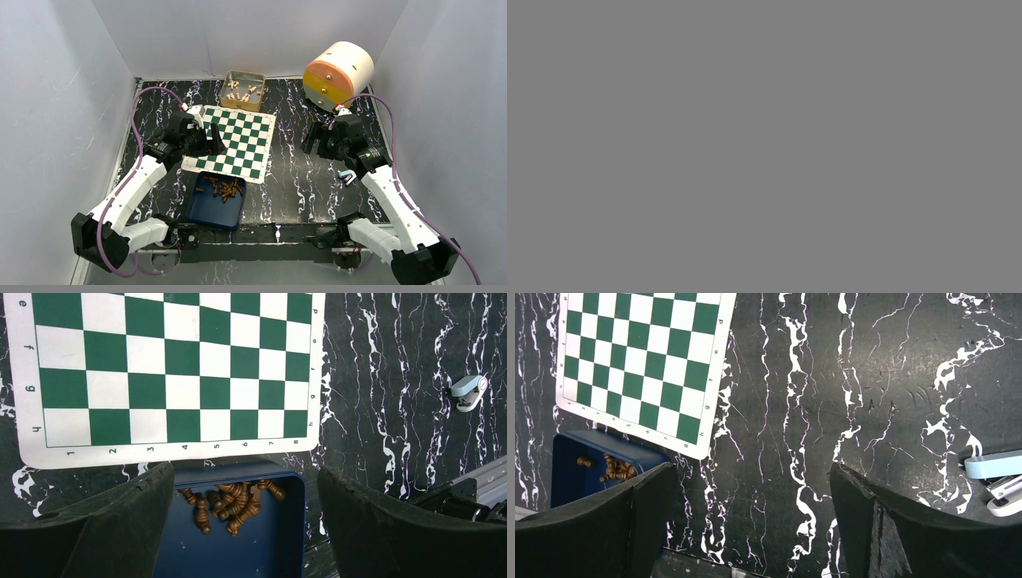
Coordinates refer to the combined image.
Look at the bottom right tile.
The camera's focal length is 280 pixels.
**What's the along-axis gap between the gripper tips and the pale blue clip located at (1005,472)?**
0.040 metres ahead.

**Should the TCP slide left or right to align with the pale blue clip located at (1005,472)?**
right

